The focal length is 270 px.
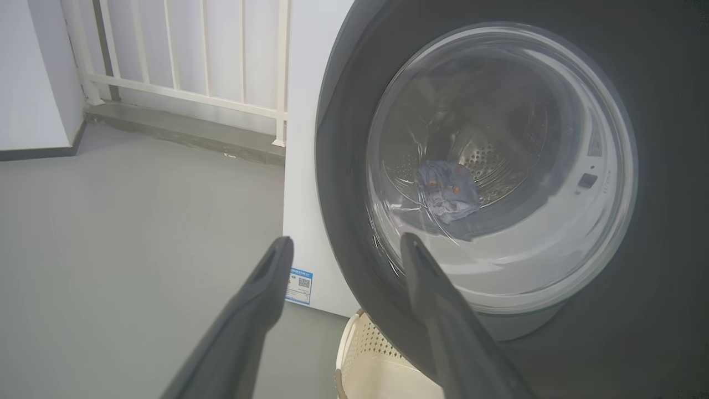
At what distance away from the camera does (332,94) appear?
1.265 feet

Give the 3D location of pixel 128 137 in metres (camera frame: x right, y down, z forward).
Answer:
(-1.292, -0.429, 1.474)

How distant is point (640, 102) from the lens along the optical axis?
1.067 feet

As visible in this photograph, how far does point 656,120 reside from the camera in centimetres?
32.4

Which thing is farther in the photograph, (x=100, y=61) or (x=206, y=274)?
(x=100, y=61)

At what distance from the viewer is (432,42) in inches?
14.27

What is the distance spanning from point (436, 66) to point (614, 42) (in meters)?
0.210

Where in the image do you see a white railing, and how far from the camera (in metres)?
(183, 88), 1.329 metres

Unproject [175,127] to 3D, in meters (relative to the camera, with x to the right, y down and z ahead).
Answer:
(-0.976, -0.465, 1.423)

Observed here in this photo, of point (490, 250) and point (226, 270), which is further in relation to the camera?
point (226, 270)

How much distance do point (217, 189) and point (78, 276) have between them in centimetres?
55.8

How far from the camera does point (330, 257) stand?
0.578 m

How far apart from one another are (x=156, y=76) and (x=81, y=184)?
0.650m

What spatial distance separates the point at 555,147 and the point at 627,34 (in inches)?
6.53

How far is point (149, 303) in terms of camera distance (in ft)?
2.086

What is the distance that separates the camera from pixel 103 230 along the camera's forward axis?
823 mm

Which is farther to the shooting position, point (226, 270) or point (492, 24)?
point (226, 270)

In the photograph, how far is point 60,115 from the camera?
1.091 m
